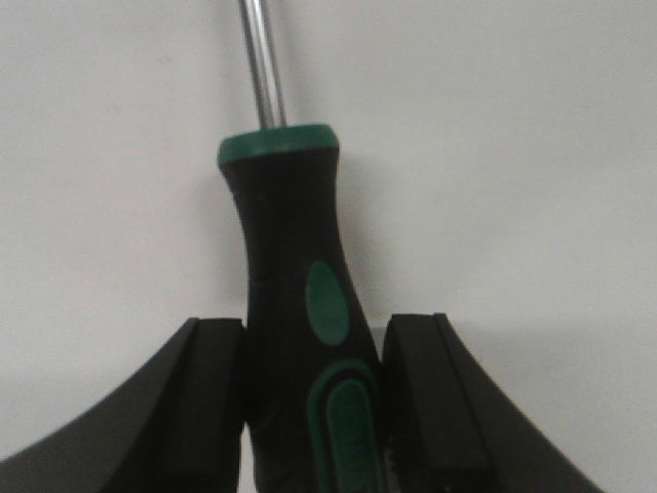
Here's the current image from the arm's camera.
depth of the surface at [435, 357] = 92 mm
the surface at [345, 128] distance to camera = 134 mm
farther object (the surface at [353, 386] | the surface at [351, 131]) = the surface at [351, 131]
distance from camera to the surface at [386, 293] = 137 mm
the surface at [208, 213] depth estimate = 135 mm
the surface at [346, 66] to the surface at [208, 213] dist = 52 mm
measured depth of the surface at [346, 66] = 128 mm
